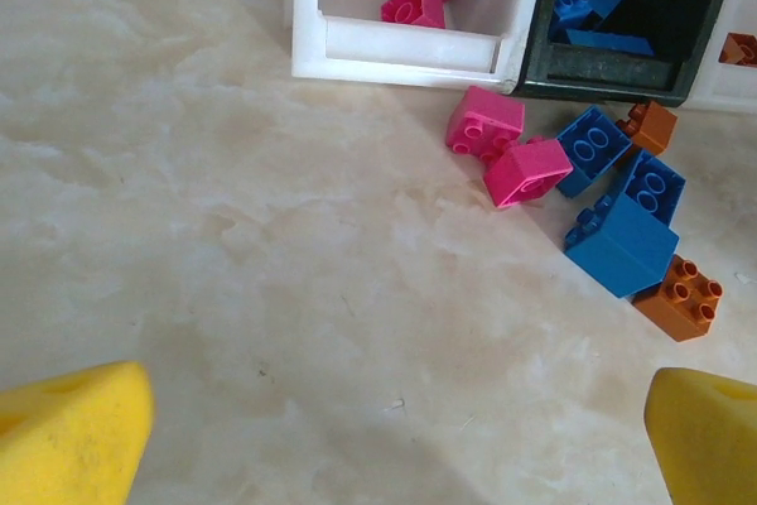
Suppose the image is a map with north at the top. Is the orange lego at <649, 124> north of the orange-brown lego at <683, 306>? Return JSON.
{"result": "yes"}

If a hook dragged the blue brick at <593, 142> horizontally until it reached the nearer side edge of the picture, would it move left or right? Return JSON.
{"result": "right"}

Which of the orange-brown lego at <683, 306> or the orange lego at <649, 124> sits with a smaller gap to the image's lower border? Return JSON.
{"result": "the orange-brown lego"}

